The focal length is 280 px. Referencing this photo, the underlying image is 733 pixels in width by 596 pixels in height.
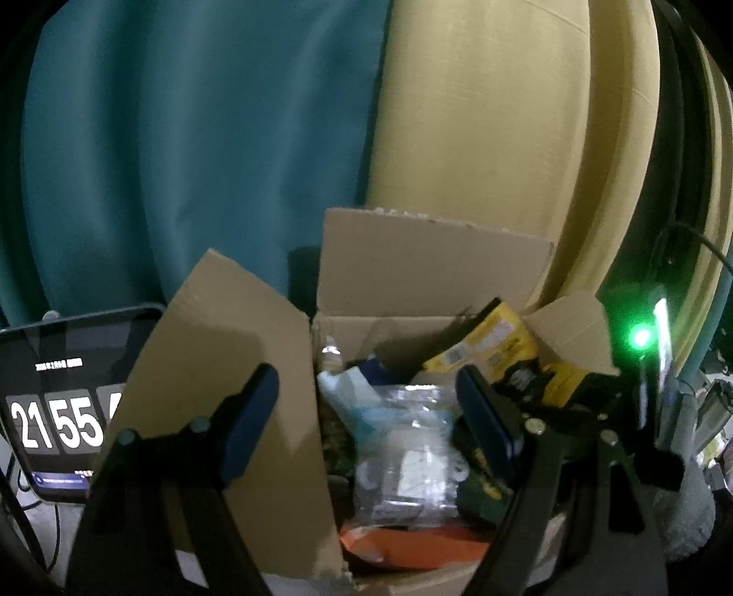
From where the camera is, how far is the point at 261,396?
0.307 feet

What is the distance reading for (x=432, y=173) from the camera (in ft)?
0.70

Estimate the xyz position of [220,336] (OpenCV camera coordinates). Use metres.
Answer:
(-0.080, 0.022, 0.141)

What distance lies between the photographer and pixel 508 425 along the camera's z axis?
0.235ft

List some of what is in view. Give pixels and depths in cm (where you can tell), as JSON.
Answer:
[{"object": "teal curtain", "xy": [183, 137], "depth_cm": 12.7}, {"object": "open cardboard box", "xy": [435, 261], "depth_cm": 25.4}, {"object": "clear plastic pack", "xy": [412, 458]}, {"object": "orange pack", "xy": [412, 545]}, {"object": "tablet", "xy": [60, 399]}, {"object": "cream wall", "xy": [504, 137], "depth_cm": 19.2}]

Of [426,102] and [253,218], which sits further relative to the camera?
[253,218]

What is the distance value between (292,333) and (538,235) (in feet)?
0.88

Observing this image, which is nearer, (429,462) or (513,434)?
(513,434)

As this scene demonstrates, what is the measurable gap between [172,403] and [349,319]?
0.660 feet

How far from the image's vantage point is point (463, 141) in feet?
0.65

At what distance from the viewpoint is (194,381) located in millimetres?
106

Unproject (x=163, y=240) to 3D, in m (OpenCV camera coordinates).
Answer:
(-0.137, -0.038, 0.153)

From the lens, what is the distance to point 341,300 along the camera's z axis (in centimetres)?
26.3

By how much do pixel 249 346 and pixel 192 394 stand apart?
60 mm

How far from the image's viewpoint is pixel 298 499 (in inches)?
4.14

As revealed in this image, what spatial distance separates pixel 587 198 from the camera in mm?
269

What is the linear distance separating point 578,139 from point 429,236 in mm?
194

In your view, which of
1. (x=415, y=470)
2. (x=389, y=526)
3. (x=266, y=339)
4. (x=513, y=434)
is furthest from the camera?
(x=266, y=339)
